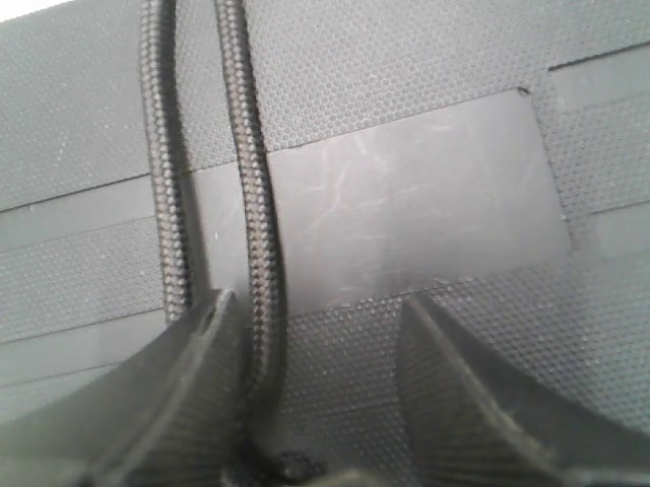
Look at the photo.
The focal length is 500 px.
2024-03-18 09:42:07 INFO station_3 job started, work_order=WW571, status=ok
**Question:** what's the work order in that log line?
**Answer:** WW571

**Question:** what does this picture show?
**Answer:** a close-up of a grey textured surface with smooth rectangular patches, two braided dark cords running down it, and blurry dark gripper fingers at the bottom.

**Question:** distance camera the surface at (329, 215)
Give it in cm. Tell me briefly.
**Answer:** The camera depth at the surface at (329, 215) is 13.1 cm.

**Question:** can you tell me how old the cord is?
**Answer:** no, i can't tell its age from a photo.

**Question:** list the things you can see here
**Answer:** two braided cords, a grey textured panel with smooth patches, and two dark gripper fingers.

